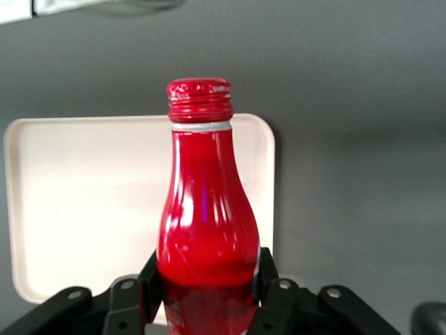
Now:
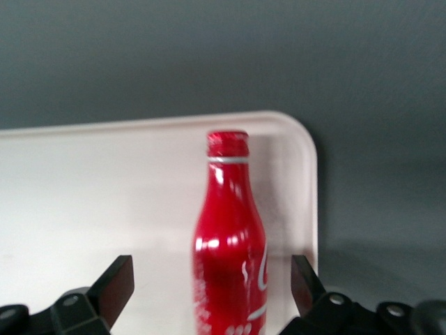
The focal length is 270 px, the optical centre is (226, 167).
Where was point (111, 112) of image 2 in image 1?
[135, 106]
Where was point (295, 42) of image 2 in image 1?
[265, 66]
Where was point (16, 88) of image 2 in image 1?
[59, 84]
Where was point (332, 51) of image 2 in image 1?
[288, 73]
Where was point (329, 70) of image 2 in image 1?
[286, 86]
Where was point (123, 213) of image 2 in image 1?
[143, 179]
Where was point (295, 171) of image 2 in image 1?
[261, 152]
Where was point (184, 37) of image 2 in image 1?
[189, 56]
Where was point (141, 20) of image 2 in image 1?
[158, 41]
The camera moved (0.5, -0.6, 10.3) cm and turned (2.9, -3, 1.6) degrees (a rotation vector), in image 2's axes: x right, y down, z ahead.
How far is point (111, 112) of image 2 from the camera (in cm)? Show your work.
Match in image 1: (135, 106)
Lens distortion: small
With the camera's turn undone = (135, 106) rotated by (-2.9, 3, -1.6) degrees = (150, 123)
Shift in x = 150 - 111 = 39 px
Pixels from centre = 150 - 226 = -76 px
Depth = (focal length * move right - pixels from centre * move ahead) / shift = (270 * 0.5 - (-76) * 10.3) / 39 = (135 - (-782.8)) / 39 = 917.8 / 39 = 23.5 cm
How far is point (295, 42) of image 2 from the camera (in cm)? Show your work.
Match in image 1: (265, 66)
Lens distortion: small
With the camera's turn undone = (265, 66) rotated by (-2.9, 3, -1.6) degrees = (276, 79)
Shift in y = 79 - 42 = 37 px
Pixels from centre = 79 - 167 = -88 px
Depth = (focal length * move down - pixels from centre * move ahead) / shift = (270 * (-0.6) - (-88) * 10.3) / 37 = (-162 - (-906.4)) / 37 = 744.4 / 37 = 20.1 cm
